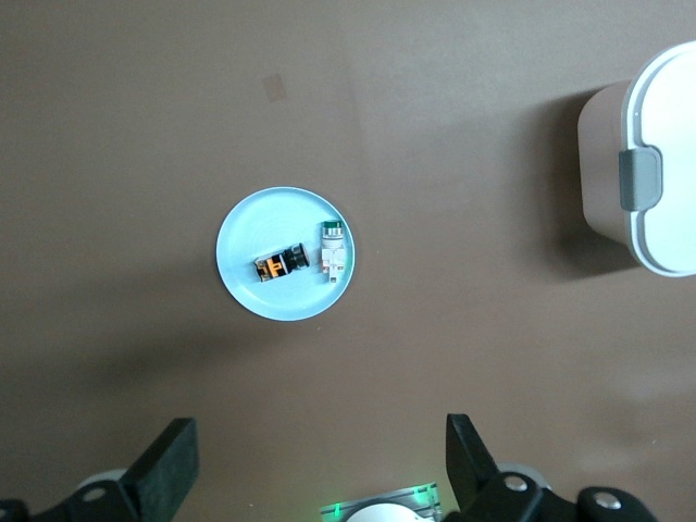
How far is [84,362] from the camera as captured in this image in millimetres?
602

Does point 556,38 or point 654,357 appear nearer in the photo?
point 556,38

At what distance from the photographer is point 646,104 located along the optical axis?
40.8 cm

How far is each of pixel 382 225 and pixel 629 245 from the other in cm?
29.0

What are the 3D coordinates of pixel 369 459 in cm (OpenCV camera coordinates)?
(2.8, 31.0, 67.1)

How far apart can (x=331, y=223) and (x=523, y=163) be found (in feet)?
0.895

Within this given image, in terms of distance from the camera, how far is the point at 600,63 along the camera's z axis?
1.776 ft

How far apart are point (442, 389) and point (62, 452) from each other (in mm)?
587

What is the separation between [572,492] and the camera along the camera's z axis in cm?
70.9

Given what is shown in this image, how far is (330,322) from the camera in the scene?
0.609m

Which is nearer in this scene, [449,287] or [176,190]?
[176,190]

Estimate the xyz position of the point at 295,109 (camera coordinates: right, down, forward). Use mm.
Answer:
(-72, -199, 535)

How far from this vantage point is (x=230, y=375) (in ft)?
2.037

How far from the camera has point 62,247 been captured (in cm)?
56.1

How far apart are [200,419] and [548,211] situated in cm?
59.3

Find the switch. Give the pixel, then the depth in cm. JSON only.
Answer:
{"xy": [282, 265], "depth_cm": 55.8}

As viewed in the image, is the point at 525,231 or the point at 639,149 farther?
the point at 525,231

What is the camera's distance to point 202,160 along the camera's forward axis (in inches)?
21.40
